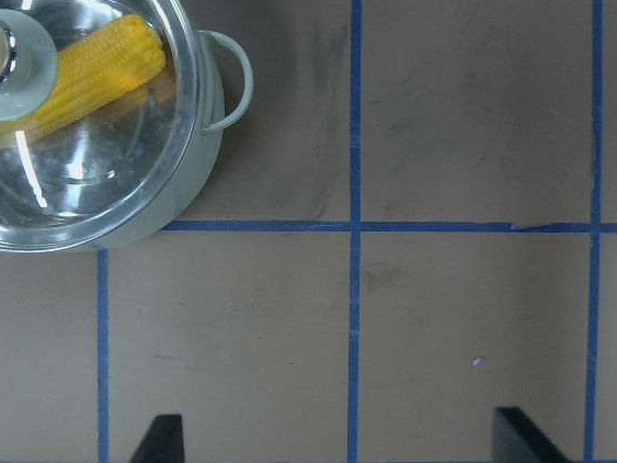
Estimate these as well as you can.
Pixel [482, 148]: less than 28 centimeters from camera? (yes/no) no
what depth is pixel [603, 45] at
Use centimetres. 49.3
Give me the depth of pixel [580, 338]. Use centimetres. 50.4
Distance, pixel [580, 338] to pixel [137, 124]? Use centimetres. 45.7
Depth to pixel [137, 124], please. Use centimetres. 39.1
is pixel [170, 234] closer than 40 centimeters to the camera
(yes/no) no
